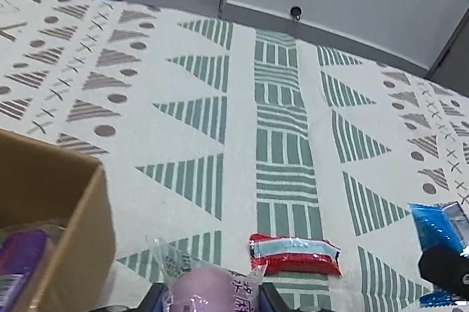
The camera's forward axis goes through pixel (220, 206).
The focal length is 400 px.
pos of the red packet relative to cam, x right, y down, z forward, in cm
(6.0, 4.2, 28.3)
